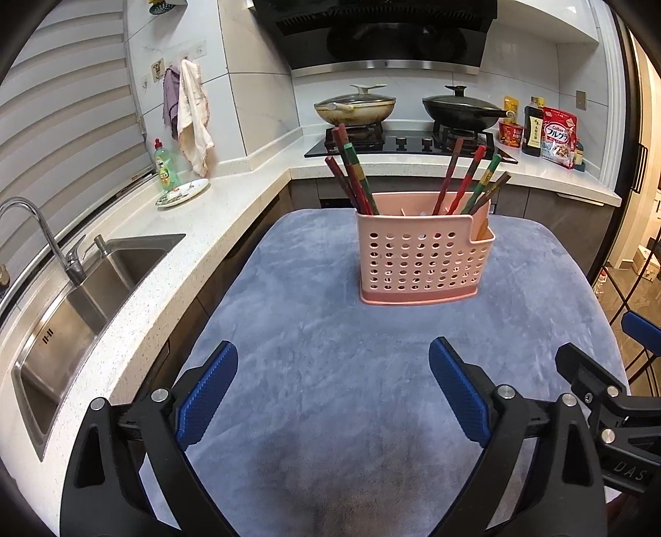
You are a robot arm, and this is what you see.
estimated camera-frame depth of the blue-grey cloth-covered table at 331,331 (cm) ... 33
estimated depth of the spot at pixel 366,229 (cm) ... 29
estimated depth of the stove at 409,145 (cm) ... 79
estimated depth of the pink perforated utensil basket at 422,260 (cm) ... 30
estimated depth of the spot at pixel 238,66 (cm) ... 60
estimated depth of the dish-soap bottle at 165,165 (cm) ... 76
